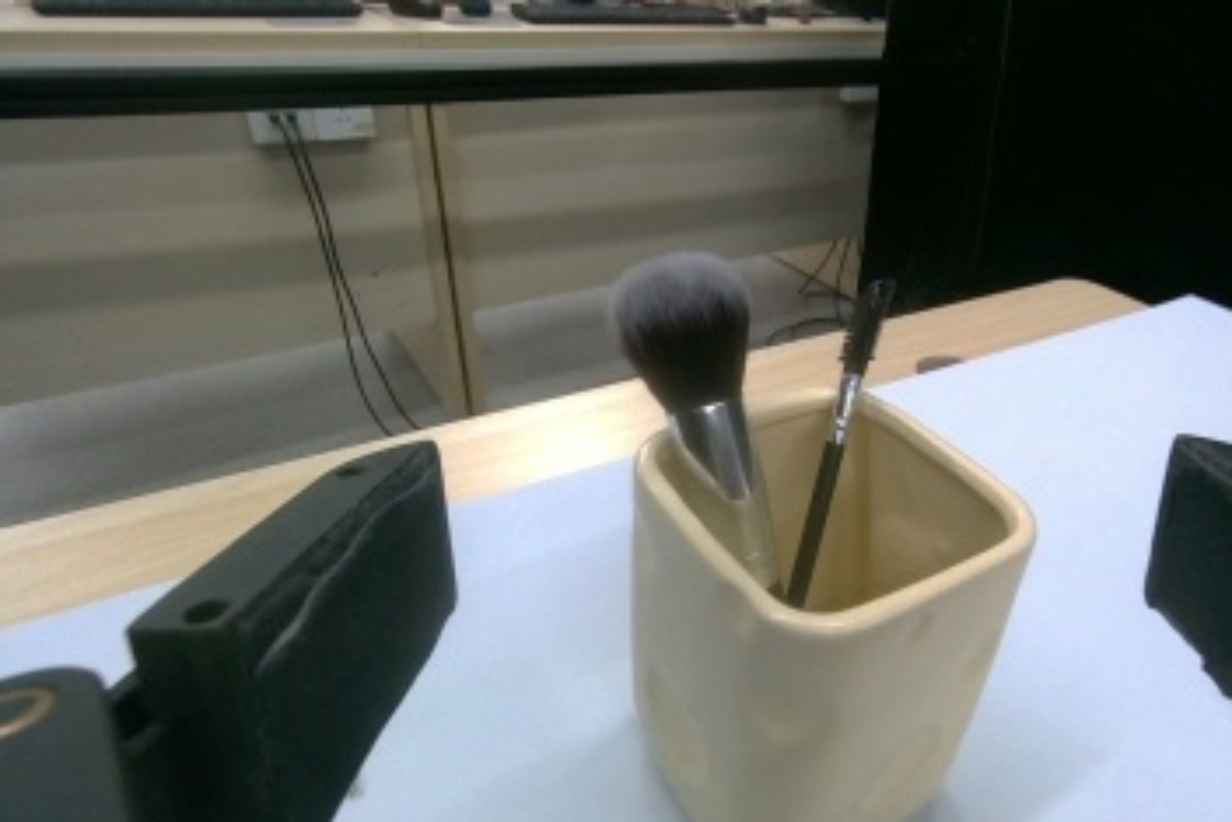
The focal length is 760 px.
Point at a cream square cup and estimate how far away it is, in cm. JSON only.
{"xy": [803, 704], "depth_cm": 16.0}
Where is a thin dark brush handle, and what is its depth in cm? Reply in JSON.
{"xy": [831, 463], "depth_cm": 22.1}
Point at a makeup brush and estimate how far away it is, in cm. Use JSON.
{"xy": [680, 299], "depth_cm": 17.8}
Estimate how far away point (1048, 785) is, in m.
0.24
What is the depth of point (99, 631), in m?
0.27
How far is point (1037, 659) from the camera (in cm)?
28.4
